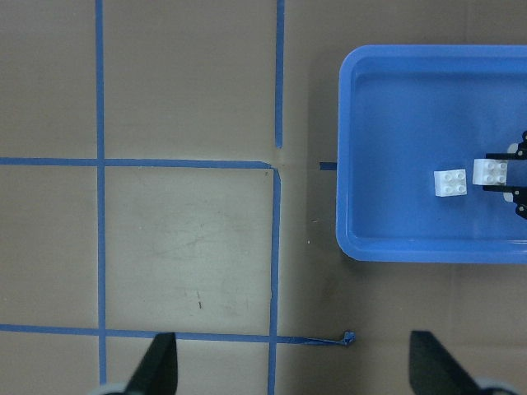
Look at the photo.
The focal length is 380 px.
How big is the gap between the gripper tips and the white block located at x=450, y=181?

About 40 cm.

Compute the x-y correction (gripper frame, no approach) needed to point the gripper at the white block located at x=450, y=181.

22 cm to the right, 4 cm up.

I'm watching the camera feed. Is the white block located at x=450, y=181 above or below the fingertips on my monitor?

Above.

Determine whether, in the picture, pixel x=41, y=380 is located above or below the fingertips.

Below.

